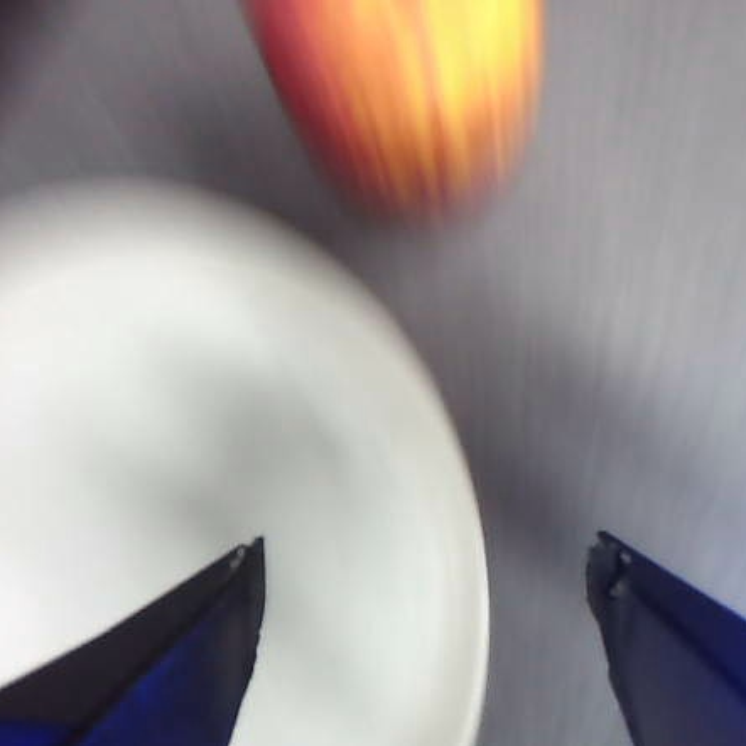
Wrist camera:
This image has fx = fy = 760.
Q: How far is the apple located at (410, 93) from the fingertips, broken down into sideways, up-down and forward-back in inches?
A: 0.2 inches left; 3.0 inches up; 3.2 inches forward
